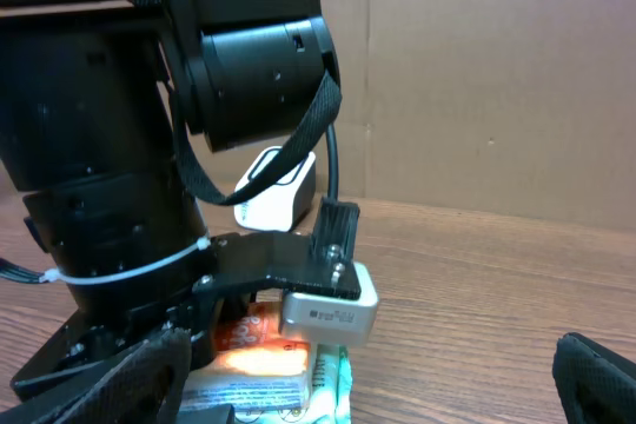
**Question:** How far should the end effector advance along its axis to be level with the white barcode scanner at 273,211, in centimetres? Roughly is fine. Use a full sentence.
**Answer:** Depth-wise, along the approach, the white barcode scanner at 273,211 lies in front of the fingers by 40 cm.

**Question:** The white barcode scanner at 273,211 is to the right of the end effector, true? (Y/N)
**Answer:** N.

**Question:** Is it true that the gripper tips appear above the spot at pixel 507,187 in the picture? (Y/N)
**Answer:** N.

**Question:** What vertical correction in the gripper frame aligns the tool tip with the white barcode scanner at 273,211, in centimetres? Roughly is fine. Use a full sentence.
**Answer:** The gripper's vertical error to the white barcode scanner at 273,211, expressed in its own frame, is 14 cm down.

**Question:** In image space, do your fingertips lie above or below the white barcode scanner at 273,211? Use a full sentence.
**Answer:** In the camera image, the fingertips are below the white barcode scanner at 273,211.

